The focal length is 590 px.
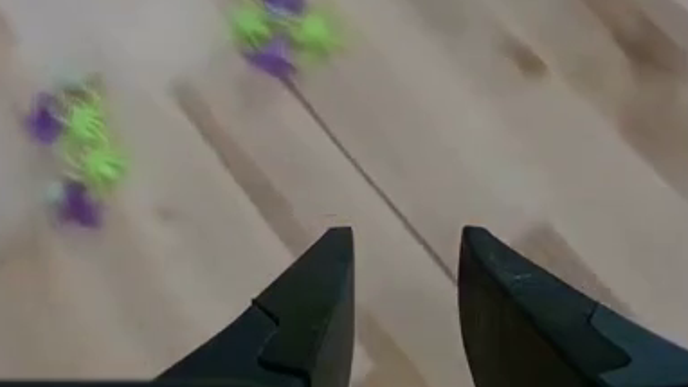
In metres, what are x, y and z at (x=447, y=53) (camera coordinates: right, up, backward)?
(0.044, 0.060, -0.244)

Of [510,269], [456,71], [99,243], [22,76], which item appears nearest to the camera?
[510,269]

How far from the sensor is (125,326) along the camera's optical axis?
0.257m

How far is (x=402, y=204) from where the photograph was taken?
0.783 feet

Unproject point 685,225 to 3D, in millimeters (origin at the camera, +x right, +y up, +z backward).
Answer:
(128, -12, -214)

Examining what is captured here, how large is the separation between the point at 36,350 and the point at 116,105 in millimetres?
115

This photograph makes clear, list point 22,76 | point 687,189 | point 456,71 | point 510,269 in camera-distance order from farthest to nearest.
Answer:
point 22,76 > point 456,71 > point 687,189 > point 510,269

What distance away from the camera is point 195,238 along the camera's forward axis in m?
0.256

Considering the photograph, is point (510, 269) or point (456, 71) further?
point (456, 71)

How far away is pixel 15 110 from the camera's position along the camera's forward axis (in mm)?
288

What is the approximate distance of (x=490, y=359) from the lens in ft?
0.286

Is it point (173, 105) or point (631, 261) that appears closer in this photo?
point (631, 261)

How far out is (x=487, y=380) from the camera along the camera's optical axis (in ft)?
0.293

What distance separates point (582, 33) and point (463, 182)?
0.079 meters

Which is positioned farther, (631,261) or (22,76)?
(22,76)

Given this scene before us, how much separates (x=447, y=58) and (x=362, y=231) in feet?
0.266

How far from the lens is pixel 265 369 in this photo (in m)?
0.060

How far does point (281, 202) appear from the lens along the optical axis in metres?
0.250

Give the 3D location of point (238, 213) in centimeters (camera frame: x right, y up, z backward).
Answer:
(-4.5, -0.8, -25.4)

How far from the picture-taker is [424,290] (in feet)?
0.759

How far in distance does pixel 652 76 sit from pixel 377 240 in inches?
5.03

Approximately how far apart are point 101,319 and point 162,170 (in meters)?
0.070

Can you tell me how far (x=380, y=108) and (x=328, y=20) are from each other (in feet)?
0.159
